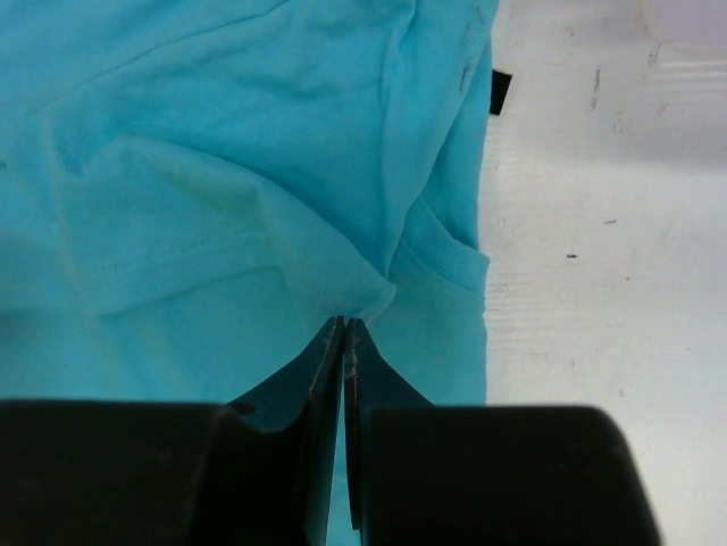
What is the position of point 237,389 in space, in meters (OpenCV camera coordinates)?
(-0.061, 0.053, 0.215)

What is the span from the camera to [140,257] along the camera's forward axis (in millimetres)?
193

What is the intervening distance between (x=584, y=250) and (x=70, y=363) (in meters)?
0.250

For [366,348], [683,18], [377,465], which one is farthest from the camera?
[683,18]

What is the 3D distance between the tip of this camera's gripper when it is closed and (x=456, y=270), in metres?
0.057

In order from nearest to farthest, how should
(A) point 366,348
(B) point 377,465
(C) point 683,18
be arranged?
(B) point 377,465
(A) point 366,348
(C) point 683,18

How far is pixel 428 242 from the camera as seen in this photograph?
181mm

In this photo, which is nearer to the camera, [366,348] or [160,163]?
[366,348]

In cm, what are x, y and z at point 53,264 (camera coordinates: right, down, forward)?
(-14.4, -0.7, 20.4)

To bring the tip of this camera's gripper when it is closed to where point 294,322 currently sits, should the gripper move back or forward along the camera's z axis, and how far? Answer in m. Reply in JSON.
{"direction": "forward", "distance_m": 0.055}

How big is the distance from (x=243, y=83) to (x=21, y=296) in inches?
5.81

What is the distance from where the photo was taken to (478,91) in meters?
0.169

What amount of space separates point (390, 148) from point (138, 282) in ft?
0.406

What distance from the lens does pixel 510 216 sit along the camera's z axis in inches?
7.62

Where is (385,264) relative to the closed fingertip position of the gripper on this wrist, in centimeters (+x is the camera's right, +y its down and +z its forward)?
(1.5, -2.3, 3.7)

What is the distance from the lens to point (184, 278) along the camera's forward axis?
19.7cm

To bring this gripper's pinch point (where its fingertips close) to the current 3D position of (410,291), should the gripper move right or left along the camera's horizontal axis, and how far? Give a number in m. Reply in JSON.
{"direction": "right", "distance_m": 0.026}

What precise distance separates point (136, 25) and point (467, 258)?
6.30 inches

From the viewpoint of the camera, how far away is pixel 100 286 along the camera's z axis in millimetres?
195

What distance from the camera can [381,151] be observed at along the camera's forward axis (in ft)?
0.582

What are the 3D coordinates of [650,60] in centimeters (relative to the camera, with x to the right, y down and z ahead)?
(11.4, -8.7, 17.6)

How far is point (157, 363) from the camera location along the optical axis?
21.3 centimetres

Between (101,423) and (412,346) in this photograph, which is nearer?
(101,423)

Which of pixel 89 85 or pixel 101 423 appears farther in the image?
pixel 89 85

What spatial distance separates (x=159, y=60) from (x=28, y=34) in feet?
0.179

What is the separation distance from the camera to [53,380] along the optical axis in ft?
0.725

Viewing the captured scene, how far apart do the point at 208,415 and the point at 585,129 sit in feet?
0.643
